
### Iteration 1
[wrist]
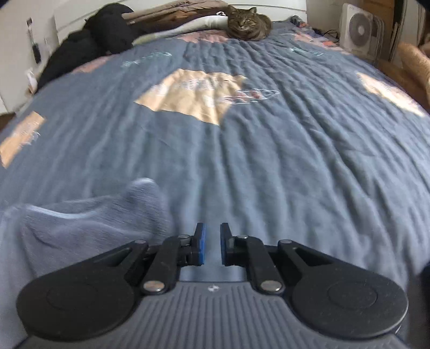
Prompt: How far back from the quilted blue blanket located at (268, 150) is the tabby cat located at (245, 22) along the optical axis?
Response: My estimate is 335 millimeters.

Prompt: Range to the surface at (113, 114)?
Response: 332 millimeters.

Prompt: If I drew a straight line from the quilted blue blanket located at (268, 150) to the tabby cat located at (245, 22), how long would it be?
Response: Just about 652 millimeters.


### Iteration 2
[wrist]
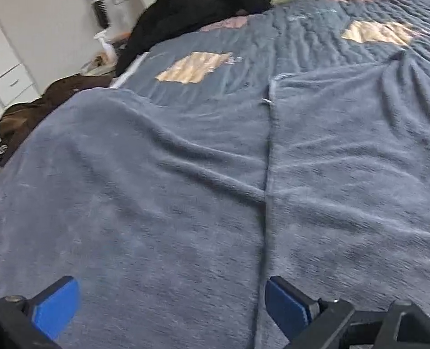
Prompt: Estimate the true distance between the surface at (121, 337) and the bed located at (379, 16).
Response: 1054 millimeters

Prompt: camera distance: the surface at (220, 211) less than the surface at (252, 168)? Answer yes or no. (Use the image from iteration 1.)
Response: Yes

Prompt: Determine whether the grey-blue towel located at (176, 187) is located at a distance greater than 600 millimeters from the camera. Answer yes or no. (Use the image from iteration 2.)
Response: No

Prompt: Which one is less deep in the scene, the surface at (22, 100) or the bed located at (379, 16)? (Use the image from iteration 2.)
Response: The bed located at (379, 16), by the look of it.

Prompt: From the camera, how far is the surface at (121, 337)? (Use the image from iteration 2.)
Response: The surface at (121, 337) sits about 280 millimeters away.

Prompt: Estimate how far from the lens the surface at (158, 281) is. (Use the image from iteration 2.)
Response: Roughly 331 millimeters from the viewpoint.

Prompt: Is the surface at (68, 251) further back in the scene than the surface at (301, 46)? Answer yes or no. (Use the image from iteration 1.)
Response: No

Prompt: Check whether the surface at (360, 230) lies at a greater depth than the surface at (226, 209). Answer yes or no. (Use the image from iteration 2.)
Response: No

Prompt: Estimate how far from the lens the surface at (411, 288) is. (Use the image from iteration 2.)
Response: Somewhere near 228 millimeters.

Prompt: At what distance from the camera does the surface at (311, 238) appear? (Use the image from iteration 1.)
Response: It's about 162 millimeters away.

